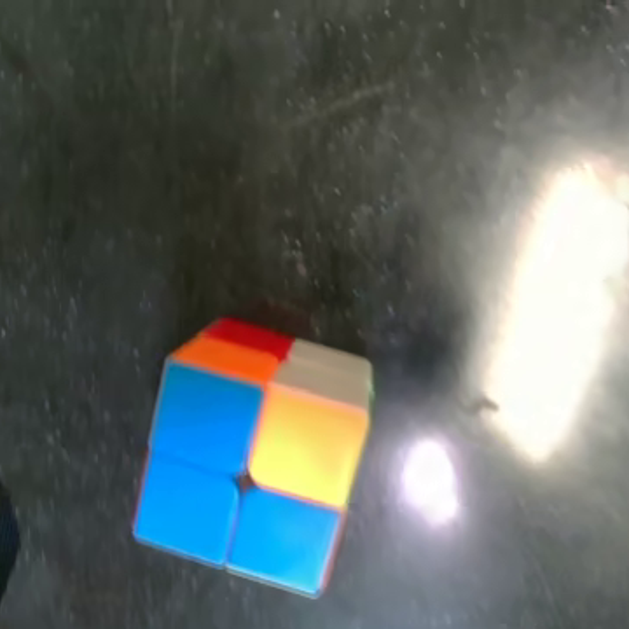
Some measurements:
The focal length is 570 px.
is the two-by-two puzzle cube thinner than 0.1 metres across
yes
